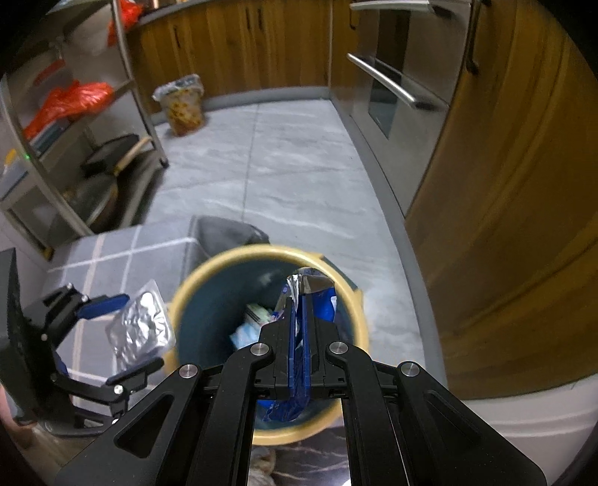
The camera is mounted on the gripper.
Depth of pixel x=358, y=198 from the viewer?
1. 37.3 centimeters 2. 73.5 centimeters
2. 73.5 centimeters
please estimate depth for the small lined bin seen at x=183, y=104
1. 363.6 centimeters 2. 88.8 centimeters 3. 179.7 centimeters
2. 88.8 centimeters
Depth of pixel x=181, y=272 minus depth of pixel x=486, y=228?
1. 10.8 centimeters 2. 7.6 centimeters 3. 5.4 centimeters
2. 7.6 centimeters
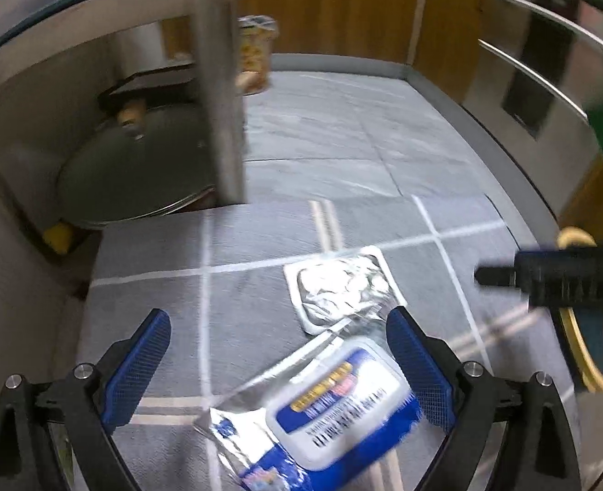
Depth of the crumpled foil tray seen at x=343, y=293 from the viewer?
1. 2.7 centimeters 2. 5.6 centimeters 3. 24.0 centimeters 4. 11.6 centimeters
3. 24.0 centimeters
please estimate depth for the grey checked table cloth seen at x=260, y=302
1. 23.7 centimeters 2. 45.7 centimeters
1. 23.7 centimeters
Depth of pixel x=246, y=102 minus depth of pixel x=157, y=446?
1. 38.9 centimeters 2. 79.3 centimeters
2. 79.3 centimeters
